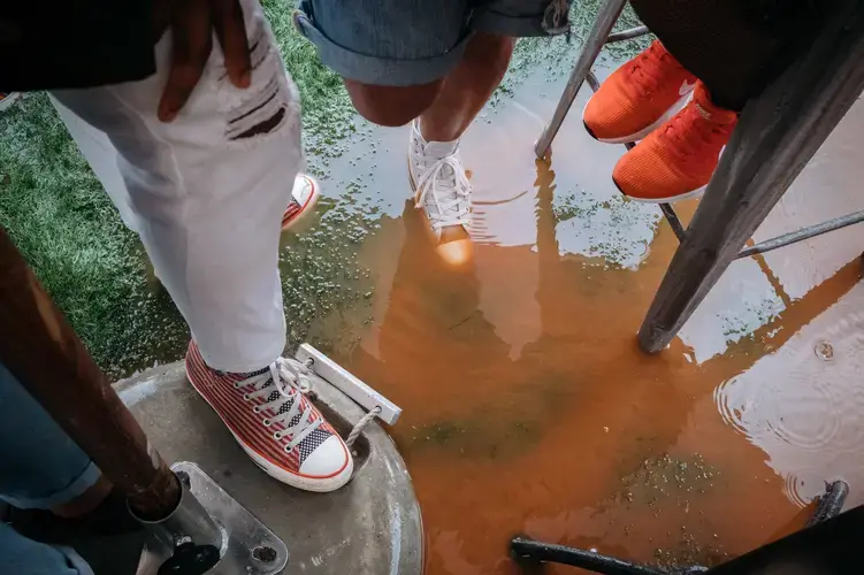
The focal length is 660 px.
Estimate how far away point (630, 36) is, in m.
1.354
